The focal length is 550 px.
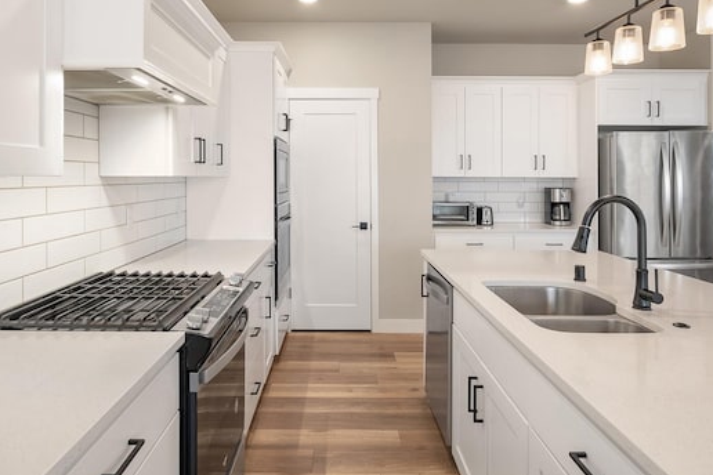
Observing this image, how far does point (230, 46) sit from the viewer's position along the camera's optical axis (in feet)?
11.9

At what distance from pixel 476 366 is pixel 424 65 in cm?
341

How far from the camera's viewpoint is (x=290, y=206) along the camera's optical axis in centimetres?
476

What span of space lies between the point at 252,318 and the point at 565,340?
157 cm

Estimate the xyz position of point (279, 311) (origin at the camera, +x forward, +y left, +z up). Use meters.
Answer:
(3.98, 0.56, -0.53)

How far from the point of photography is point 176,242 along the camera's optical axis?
3456mm

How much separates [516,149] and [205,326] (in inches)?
166

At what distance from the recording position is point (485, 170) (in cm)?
515

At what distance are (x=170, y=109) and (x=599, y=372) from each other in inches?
80.2

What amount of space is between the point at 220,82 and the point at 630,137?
341 cm

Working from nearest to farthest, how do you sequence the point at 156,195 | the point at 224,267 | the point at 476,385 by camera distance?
the point at 476,385 < the point at 224,267 < the point at 156,195

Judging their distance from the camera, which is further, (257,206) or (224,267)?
(257,206)

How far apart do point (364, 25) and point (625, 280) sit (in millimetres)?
3354

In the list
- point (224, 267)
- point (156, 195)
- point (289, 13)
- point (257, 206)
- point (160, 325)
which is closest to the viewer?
point (160, 325)

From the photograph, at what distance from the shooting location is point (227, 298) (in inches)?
72.4

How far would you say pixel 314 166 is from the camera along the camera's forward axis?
4855mm

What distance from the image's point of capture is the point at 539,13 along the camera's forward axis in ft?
15.0

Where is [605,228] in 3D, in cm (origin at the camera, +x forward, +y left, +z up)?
(479, -211, 8)

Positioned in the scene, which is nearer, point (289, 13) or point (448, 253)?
point (448, 253)

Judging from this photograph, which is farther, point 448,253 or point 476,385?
point 448,253

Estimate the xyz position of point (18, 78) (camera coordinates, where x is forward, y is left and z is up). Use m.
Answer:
(1.20, 0.76, 0.36)

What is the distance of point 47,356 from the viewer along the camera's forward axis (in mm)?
1234

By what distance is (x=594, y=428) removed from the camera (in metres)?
1.05
